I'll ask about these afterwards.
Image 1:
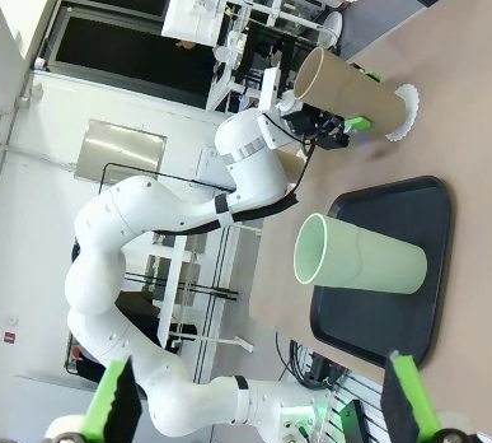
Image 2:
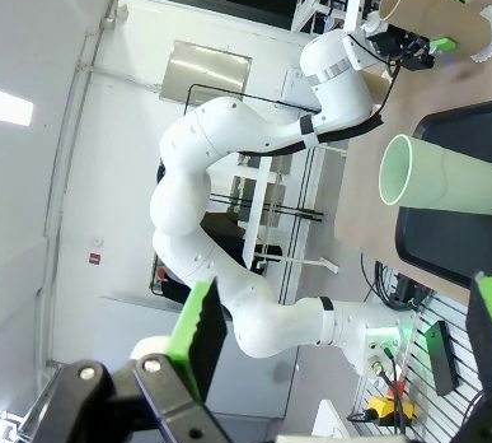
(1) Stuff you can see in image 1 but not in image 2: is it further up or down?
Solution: up
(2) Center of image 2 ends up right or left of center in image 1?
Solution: left
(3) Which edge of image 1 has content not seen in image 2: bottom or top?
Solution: top
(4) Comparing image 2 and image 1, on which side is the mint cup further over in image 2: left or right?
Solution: right
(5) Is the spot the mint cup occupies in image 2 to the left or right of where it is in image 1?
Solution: right
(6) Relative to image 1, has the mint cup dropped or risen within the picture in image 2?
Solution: risen
